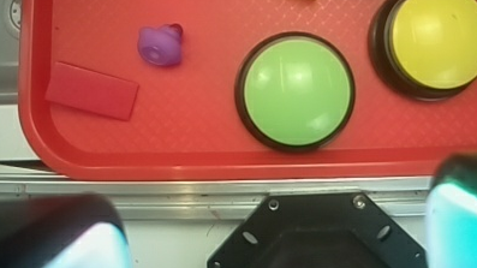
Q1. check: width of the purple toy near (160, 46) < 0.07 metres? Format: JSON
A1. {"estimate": true}

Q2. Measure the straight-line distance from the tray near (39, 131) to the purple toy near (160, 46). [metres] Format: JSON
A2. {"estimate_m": 0.110}

